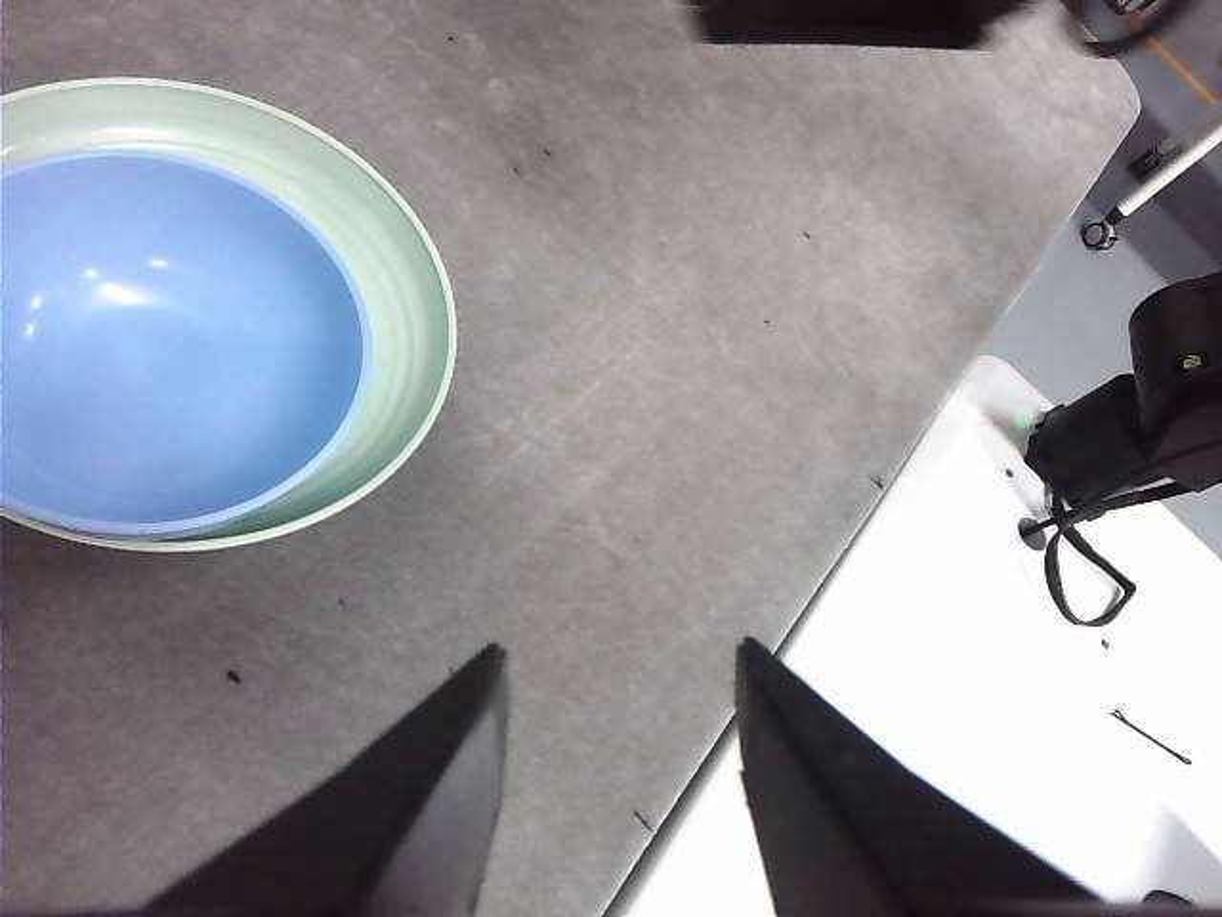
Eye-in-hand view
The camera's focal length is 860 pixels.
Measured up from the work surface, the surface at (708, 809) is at 0.0 inches.
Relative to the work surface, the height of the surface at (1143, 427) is 3.4 inches.
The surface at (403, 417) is 1.8 inches above the work surface.
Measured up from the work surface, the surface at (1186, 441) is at 4.0 inches.
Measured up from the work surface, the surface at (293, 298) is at 1.2 inches.
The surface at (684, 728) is 0.0 inches above the work surface.
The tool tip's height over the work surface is 8.5 inches.
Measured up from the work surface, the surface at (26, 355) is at 0.7 inches.
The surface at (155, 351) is 0.9 inches above the work surface.
